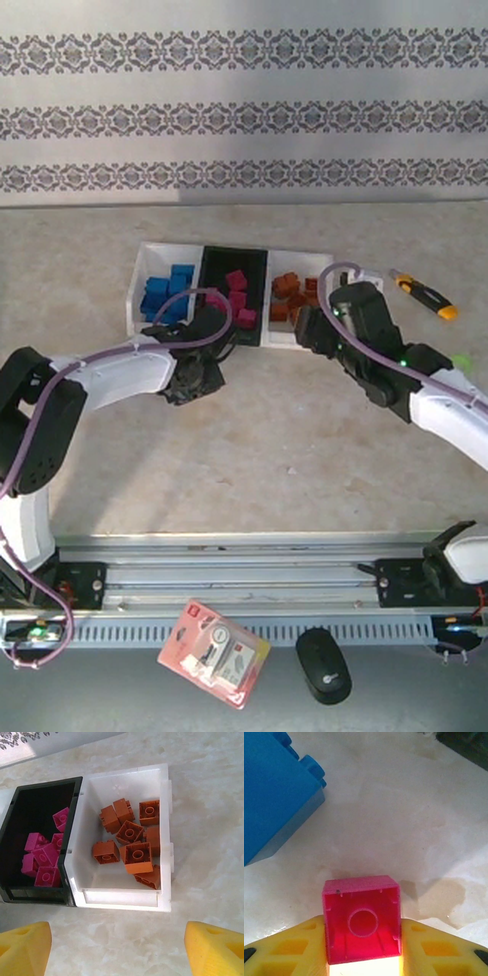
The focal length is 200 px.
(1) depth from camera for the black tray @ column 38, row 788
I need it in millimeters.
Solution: ~310 millimeters
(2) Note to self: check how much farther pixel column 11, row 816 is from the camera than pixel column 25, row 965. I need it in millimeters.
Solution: ~230 millimeters
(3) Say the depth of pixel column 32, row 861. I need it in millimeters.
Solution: ~305 millimeters
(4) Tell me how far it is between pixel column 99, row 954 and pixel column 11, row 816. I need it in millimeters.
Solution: ~237 millimeters
